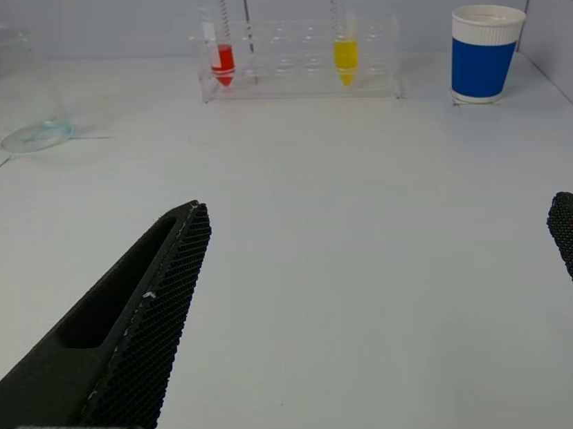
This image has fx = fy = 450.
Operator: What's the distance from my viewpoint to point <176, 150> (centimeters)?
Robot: 46.6 centimeters
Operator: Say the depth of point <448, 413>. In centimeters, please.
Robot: 21.2 centimeters
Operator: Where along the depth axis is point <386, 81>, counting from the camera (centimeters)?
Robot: 54.4 centimeters
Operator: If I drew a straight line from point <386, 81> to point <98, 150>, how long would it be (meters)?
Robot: 0.330 meters
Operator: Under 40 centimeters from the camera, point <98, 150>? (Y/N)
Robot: N
